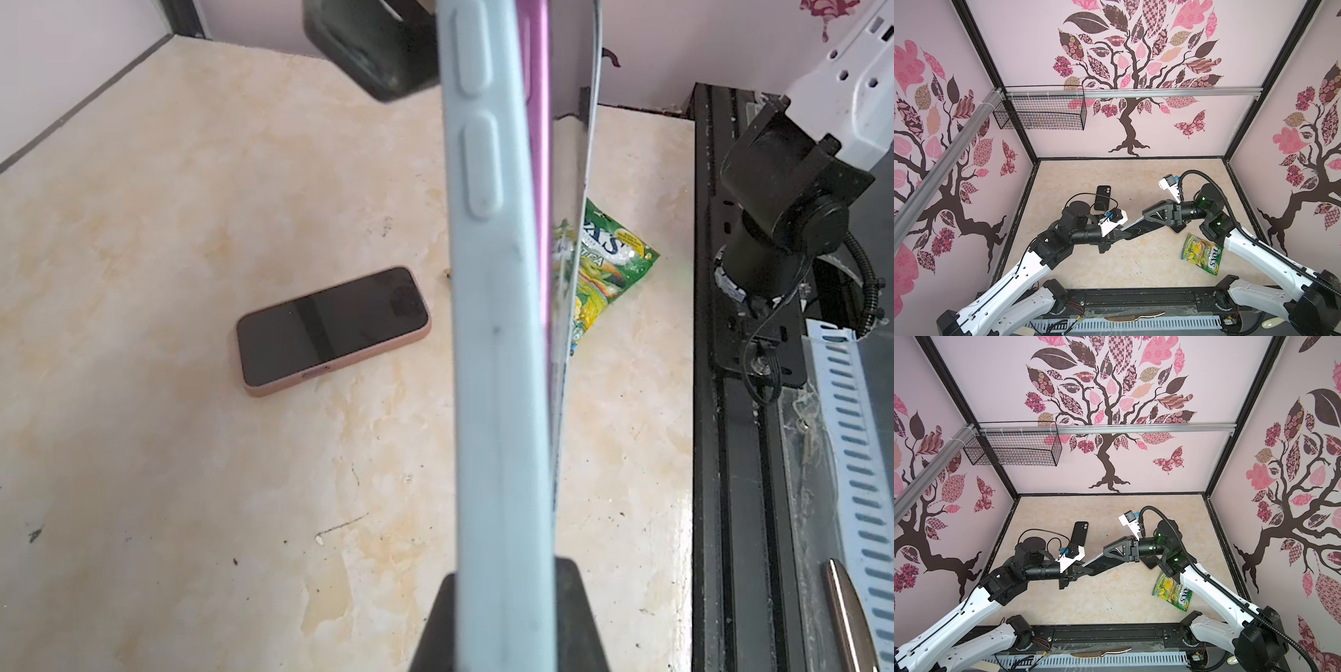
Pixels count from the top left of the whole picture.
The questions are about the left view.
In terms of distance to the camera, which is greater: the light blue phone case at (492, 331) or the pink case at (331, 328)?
the pink case

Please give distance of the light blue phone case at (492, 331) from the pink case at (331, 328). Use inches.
approx. 15.8 inches

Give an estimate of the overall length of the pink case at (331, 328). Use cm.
approx. 14.8 centimetres

